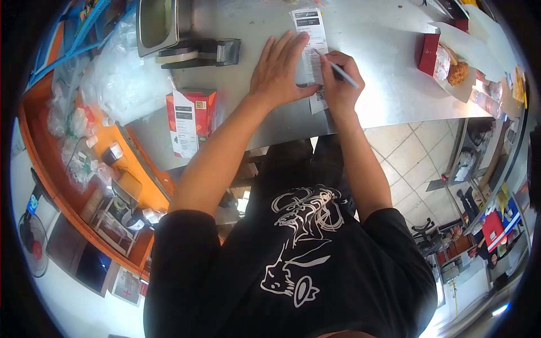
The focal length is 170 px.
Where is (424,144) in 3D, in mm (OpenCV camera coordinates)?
(1393, -240, 1175)

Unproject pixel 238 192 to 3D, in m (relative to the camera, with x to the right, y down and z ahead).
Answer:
(-0.265, 0.159, 1.184)

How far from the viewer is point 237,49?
281mm

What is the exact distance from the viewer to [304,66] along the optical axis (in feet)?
1.020

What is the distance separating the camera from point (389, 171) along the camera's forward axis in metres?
1.437

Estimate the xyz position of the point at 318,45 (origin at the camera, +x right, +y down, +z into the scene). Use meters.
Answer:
(0.084, -0.250, 0.276)

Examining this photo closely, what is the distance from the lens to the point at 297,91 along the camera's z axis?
0.323 m

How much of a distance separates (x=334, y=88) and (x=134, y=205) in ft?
3.112

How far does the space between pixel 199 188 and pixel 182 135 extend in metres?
0.192

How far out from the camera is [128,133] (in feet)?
1.476

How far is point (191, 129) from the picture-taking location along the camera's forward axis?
0.352 m

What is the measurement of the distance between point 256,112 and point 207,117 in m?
0.115

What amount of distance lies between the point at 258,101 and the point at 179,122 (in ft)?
0.636

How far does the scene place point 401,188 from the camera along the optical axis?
1.543m

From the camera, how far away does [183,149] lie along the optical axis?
0.384 m

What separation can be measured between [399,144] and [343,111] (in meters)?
1.367

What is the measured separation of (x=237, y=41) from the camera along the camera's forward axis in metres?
0.271
